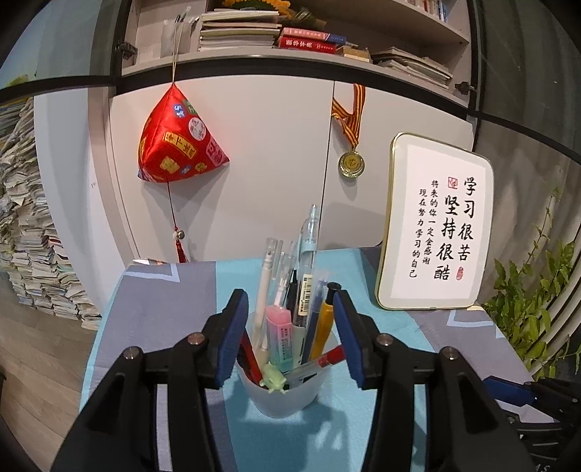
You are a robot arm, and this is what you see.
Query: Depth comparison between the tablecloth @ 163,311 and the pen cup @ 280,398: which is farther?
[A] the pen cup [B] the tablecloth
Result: [B] the tablecloth
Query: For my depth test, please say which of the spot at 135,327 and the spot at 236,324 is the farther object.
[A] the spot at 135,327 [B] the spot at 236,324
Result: [A] the spot at 135,327
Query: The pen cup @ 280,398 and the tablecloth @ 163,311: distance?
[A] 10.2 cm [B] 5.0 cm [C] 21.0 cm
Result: [C] 21.0 cm
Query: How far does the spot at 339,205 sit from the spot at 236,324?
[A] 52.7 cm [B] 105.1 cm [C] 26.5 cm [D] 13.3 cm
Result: [A] 52.7 cm
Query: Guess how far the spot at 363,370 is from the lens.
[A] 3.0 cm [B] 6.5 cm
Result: [B] 6.5 cm
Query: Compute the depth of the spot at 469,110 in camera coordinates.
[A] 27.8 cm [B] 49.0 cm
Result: [B] 49.0 cm
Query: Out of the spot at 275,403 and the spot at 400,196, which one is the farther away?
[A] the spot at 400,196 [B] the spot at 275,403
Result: [A] the spot at 400,196
